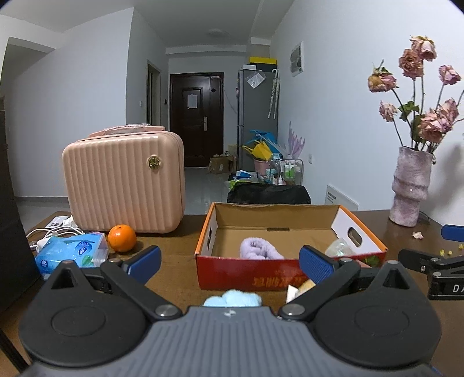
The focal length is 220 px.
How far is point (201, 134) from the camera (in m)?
4.630
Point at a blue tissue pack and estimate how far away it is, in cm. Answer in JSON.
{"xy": [73, 253], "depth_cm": 30.7}
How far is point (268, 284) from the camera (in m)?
0.320
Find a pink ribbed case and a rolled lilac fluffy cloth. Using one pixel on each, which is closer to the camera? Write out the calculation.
Pink ribbed case: pixel (125, 179), depth ≈ 43.6 cm
Rolled lilac fluffy cloth: pixel (259, 248), depth ≈ 35.5 cm
Comparison: 35.5 < 43.6
Closer: rolled lilac fluffy cloth
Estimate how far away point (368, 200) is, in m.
1.034
